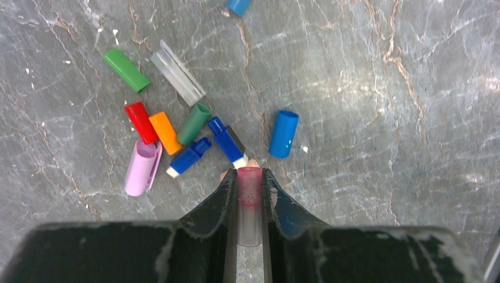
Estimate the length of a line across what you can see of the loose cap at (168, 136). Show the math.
True span ~ 3.1 cm
Edge pixels: (155, 113), (177, 152)
Span in the image = sqrt((177 - 155)**2 + (152 - 113)**2) = 45 px
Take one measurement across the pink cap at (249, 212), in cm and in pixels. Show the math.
True span ~ 4.1 cm
Edge pixels: (249, 167), (249, 246)
Span in the image = 246 - 167 = 79 px
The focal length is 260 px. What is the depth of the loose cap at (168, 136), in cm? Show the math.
Depth = focal length * true span / span in the image = 260 * 3.1 / 45 = 17.9 cm
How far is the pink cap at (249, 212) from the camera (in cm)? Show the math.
Depth = focal length * true span / span in the image = 260 * 4.1 / 79 = 13.5 cm
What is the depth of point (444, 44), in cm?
15.4
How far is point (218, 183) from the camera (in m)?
0.208
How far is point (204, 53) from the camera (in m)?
0.167
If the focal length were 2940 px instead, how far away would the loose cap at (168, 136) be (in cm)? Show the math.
Depth = focal length * true span / span in the image = 2940 * 3.1 / 45 = 202.5 cm
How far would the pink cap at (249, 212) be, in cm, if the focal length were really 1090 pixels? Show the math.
Depth = focal length * true span / span in the image = 1090 * 4.1 / 79 = 56.6 cm
